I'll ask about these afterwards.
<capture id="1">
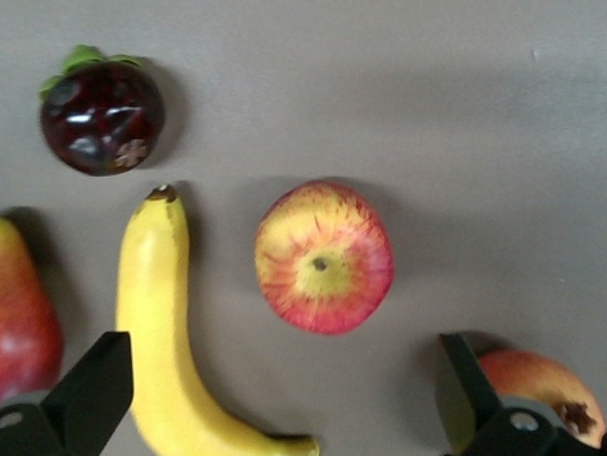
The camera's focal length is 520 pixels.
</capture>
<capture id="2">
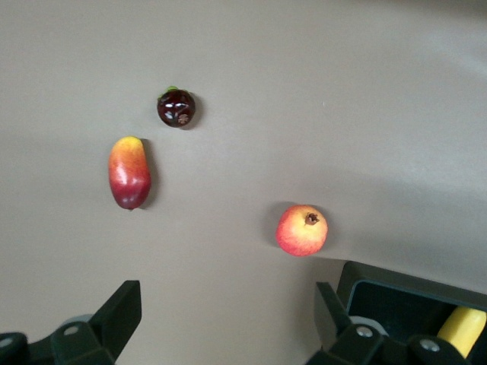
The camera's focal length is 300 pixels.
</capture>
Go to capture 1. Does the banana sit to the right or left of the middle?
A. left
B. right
A. left
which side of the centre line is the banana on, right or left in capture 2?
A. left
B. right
B. right
